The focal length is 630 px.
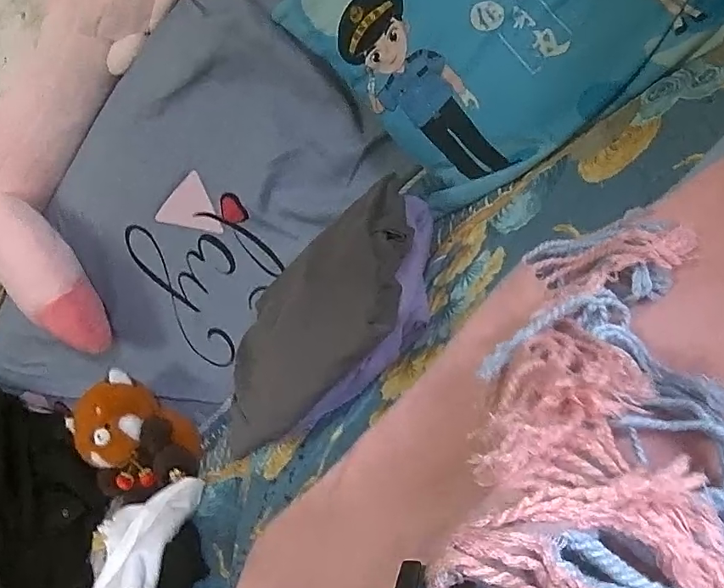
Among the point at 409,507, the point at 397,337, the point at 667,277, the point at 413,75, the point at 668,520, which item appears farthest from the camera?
the point at 413,75

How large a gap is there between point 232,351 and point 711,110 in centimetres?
74.8

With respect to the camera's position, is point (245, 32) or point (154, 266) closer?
point (245, 32)

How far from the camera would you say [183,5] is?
0.761 m

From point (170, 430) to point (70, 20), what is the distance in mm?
642

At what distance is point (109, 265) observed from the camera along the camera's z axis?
95.1 cm

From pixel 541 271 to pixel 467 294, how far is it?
184 mm

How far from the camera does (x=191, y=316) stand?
37.41 inches

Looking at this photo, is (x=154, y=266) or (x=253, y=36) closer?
(x=253, y=36)

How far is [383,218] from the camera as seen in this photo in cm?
58.5

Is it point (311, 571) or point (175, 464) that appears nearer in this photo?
point (311, 571)

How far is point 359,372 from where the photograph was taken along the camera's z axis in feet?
1.746

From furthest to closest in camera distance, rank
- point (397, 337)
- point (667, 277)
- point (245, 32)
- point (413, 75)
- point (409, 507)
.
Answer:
point (245, 32)
point (413, 75)
point (397, 337)
point (409, 507)
point (667, 277)

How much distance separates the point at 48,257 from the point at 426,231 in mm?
599

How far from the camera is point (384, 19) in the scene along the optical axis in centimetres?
62.5

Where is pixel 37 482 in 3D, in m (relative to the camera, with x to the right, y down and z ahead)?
(-0.588, 0.300, 0.980)

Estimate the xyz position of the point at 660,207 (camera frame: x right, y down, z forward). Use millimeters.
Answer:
(158, -53, 312)

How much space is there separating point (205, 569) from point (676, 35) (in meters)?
0.775

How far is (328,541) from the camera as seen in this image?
1.298 ft

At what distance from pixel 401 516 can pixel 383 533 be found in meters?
0.017

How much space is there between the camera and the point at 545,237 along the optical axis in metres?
0.481

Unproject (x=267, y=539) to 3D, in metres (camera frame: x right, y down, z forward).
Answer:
(-0.077, 0.188, 0.462)

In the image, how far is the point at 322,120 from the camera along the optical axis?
78.1 cm
